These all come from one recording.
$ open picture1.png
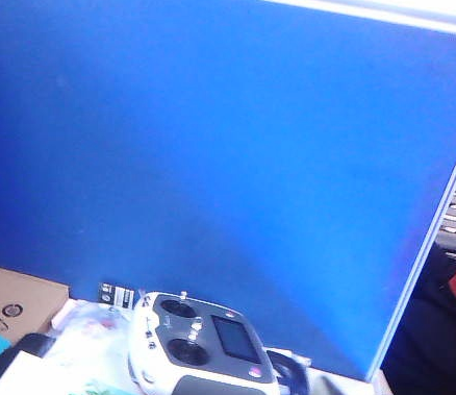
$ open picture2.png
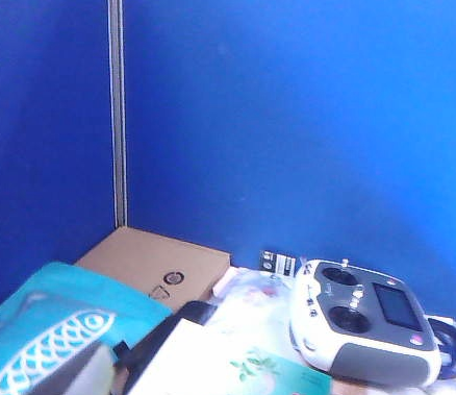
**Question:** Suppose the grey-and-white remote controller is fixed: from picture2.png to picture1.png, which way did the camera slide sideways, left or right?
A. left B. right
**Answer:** B

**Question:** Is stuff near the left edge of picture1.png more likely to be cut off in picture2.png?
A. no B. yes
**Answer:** A

